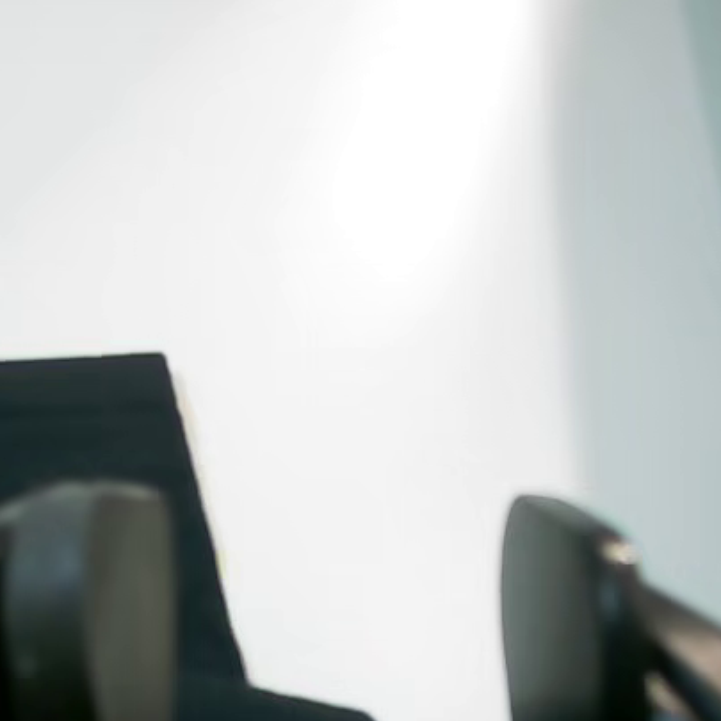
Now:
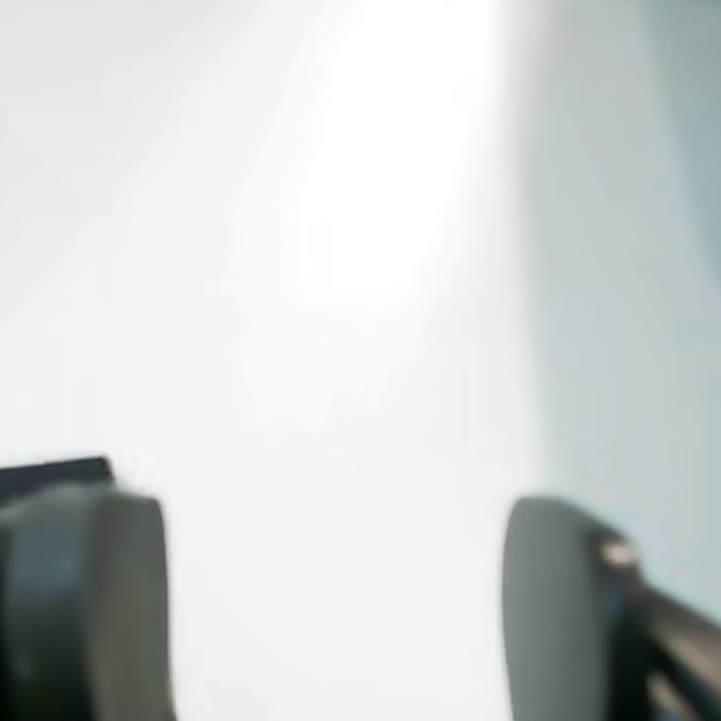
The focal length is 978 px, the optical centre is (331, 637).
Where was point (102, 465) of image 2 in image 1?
[158, 366]
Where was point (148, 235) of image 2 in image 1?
[194, 158]
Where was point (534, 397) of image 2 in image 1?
[556, 330]
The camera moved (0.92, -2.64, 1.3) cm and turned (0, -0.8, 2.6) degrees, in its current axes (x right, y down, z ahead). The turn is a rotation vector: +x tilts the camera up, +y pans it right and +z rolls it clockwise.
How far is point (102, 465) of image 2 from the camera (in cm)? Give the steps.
Same point in image 1: (158, 366)
Lens distortion: small
With the camera's turn undone = (158, 366) rotated by (0, 0.8, -2.6) degrees = (160, 374)
Disparity in y = 374 - 465 = -91 px
Pixels from centre = 374 - 637 = -263 px
Depth = (focal length * move down - pixels from centre * move ahead) / disparity = (978 * (-2.64) - (-263) * 1.3) / (-91) = (-2581.92 - (-341.9)) / (-91) = -2240.02 / (-91) = 24.6 cm
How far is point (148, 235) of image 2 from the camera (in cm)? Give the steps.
Same point in image 1: (194, 158)
Lens distortion: small
With the camera's turn undone = (194, 158) rotated by (0, 0.8, -2.6) degrees = (186, 165)
Disparity in y = 165 - 235 = -70 px
Pixels from centre = 165 - 637 = -472 px
Depth = (focal length * move down - pixels from centre * move ahead) / disparity = (978 * (-2.64) - (-472) * 1.3) / (-70) = (-2581.92 - (-613.6)) / (-70) = -1968.32 / (-70) = 28.1 cm
